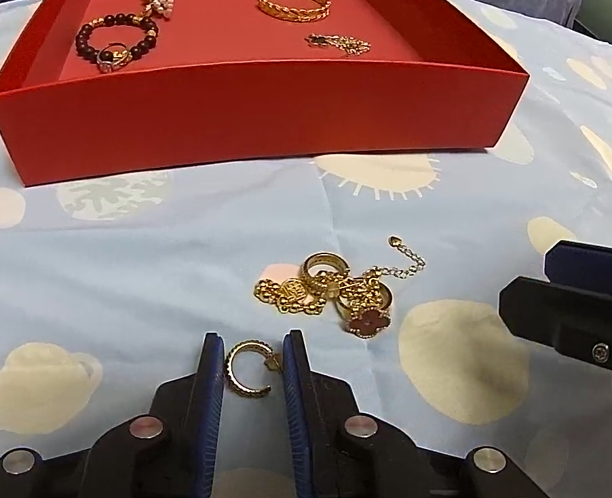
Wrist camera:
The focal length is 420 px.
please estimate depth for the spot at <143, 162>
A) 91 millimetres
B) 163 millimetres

B

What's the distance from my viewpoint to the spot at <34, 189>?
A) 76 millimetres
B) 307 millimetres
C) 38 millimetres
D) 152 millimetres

D

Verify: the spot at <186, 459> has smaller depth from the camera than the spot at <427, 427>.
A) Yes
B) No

A

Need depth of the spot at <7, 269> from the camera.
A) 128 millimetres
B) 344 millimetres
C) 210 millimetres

A

